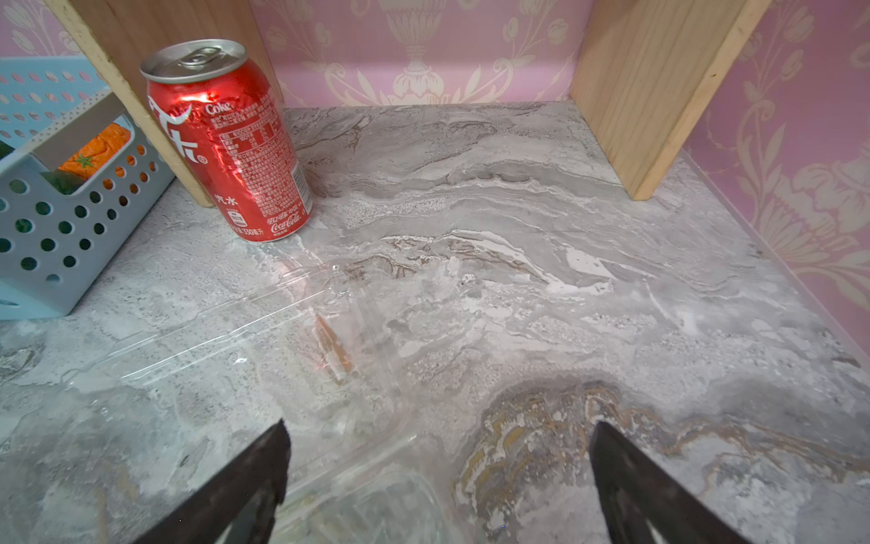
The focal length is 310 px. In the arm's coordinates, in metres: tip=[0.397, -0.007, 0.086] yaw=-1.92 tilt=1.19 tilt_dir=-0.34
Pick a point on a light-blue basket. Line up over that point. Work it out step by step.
Light-blue basket: at (74, 248)
Going straight down, the gripper lands at: (438, 483)
Error right in the picture ≈ -0.247 m
Error up in the picture ≈ 0.120 m
Picture right, in the arm's axes = (cos(yaw), sin(yaw)) = (cos(-1.92), sin(-1.92)) = (-0.342, -0.940)
Picture up, in the arm's axes = (-sin(yaw), cos(yaw)) = (0.940, -0.342)
Move = error right × picture right + error up × picture up = -0.247 × (-0.342, -0.940) + 0.120 × (0.940, -0.342) = (0.197, 0.191) m
Goal = tip + move = (0.397, -0.007) + (0.197, 0.191) = (0.594, 0.184) m
Distance to move = √(0.197² + 0.191²) = 0.274 m
Lined up to begin with (within 0.02 m)? 0.274 ≥ 0.02, so no
